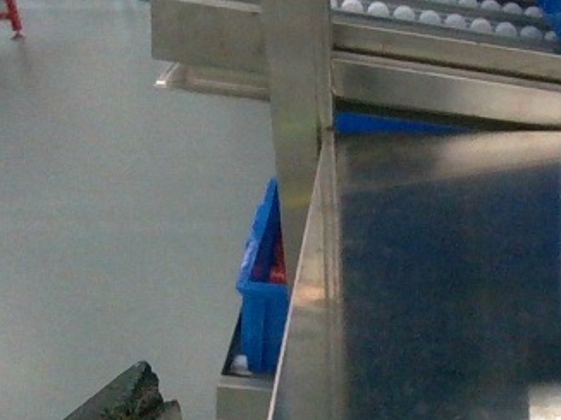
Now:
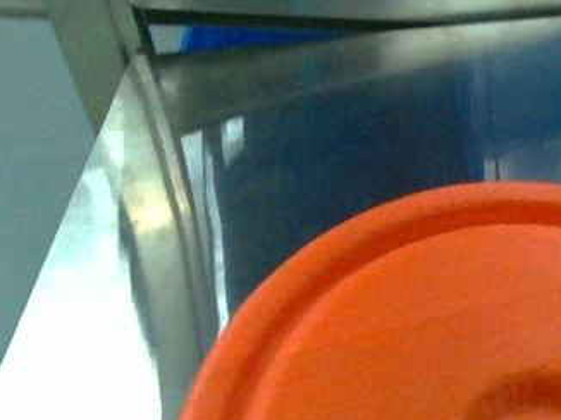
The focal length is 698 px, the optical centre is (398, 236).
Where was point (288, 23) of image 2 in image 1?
[445, 118]
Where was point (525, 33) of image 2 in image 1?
out of view
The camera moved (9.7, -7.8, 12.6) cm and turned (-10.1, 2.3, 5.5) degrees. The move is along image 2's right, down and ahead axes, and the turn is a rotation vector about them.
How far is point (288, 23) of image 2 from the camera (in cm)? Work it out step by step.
In image 1: (445, 118)
Lens distortion: small
Without the rotation = (445, 118) rotated by (10.1, -2.3, -5.5) degrees = (400, -16)
Shift in x = 400 - 288 = 112 px
Pixels from centre = 400 - 398 = 2 px
Depth = (focal length · move right - pixels from centre · move ahead) / shift = (698 · 9.7 - 2 · 12.6) / 112 = (6770.6 - 25.2) / 112 = 6745.4 / 112 = 60.2 cm
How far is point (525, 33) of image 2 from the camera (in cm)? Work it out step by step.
In image 1: out of view, so can't triangulate
Depth by eye ≈ 57.5 cm
